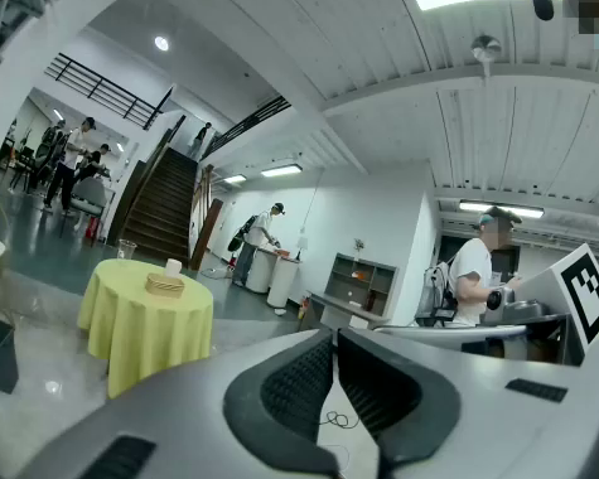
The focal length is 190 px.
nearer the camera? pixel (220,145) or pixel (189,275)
Between pixel (220,145) and pixel (189,275), the one more in the foreground is pixel (189,275).
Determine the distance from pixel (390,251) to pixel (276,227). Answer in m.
Pixel (390,251) and pixel (276,227) sit about 2.29 metres from each other.
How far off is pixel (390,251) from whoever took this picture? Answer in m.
From where the picture was taken, pixel (390,251) is about 2.04 metres away.
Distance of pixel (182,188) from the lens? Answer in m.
Pixel (182,188) lies at roughly 4.37 metres from the camera.
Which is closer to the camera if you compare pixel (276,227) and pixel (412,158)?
Looking at pixel (276,227) and pixel (412,158), the camera sits closer to pixel (412,158).
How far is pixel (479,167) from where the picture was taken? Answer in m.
From where the picture was taken, pixel (479,167) is about 1.61 metres away.
